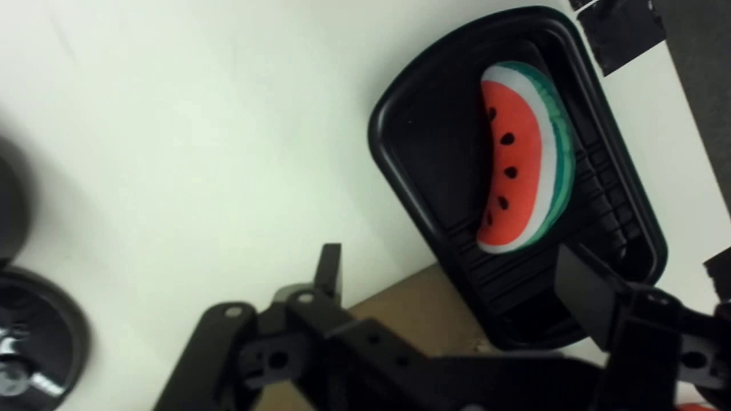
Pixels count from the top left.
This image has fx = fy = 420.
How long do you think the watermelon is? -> Looks like 125 mm.
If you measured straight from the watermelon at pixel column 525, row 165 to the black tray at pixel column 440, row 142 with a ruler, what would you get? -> Best guess: 61 mm.
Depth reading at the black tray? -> Close to 301 mm.
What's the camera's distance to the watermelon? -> The depth is 276 mm.
